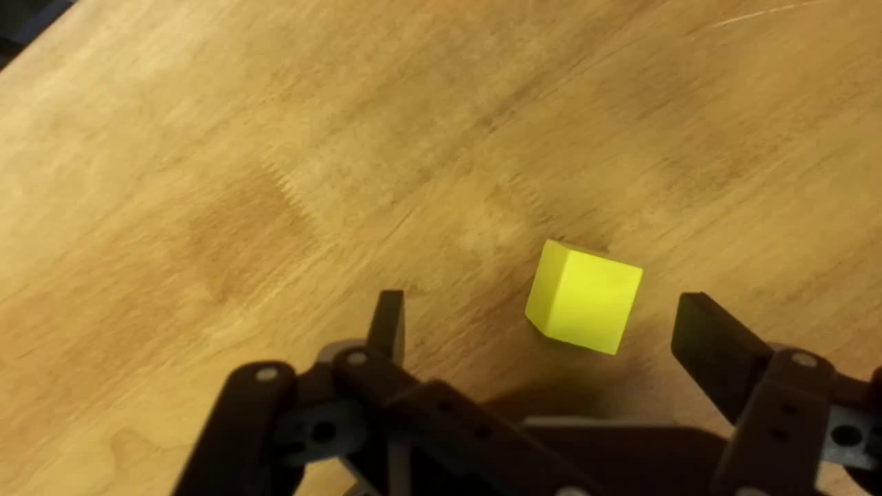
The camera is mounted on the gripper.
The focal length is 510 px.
**How wide is the yellow block where the fingers would close on it?**
Looks like 3.8 cm.

